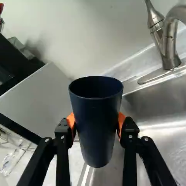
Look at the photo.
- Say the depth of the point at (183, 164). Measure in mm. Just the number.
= 284
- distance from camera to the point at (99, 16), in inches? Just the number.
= 15.8
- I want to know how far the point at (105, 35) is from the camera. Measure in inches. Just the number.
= 17.3
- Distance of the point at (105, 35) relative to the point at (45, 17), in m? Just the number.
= 0.311
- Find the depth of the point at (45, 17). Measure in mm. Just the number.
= 469
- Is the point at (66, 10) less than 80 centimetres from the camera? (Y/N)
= Y
